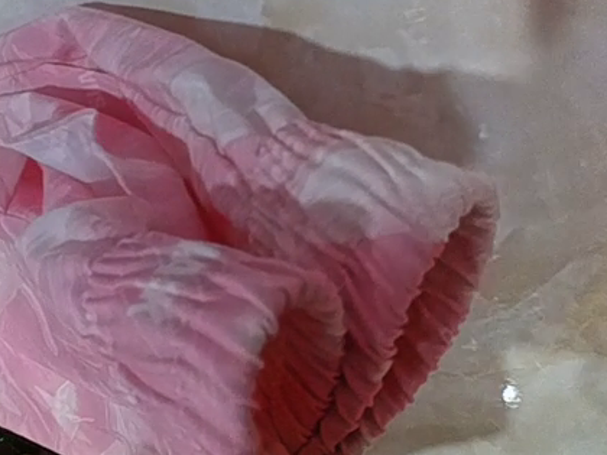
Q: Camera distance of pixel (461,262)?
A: Around 10.8 centimetres.
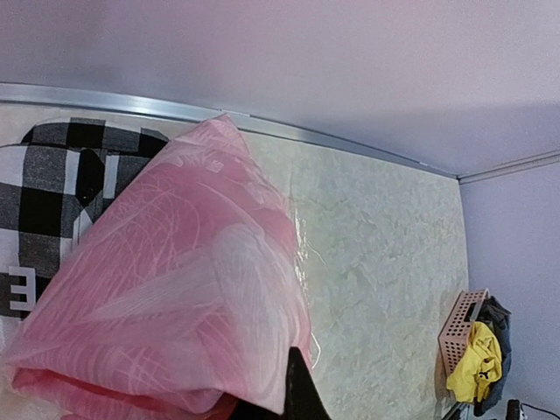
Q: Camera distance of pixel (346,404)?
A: Around 40.9 centimetres.
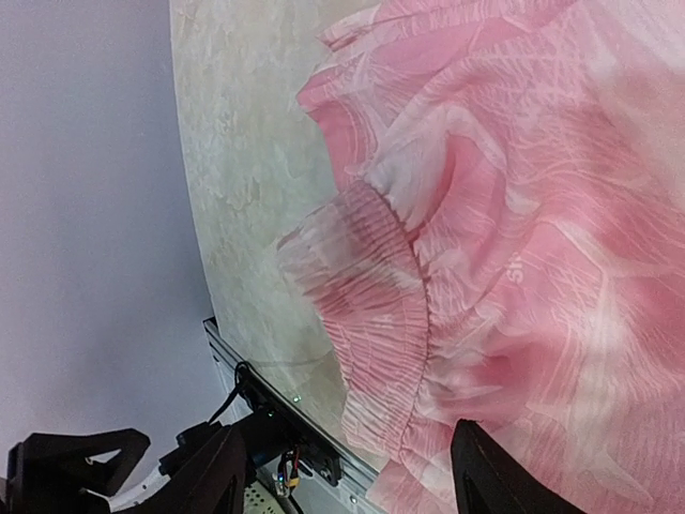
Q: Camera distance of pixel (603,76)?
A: Around 7.0 centimetres.
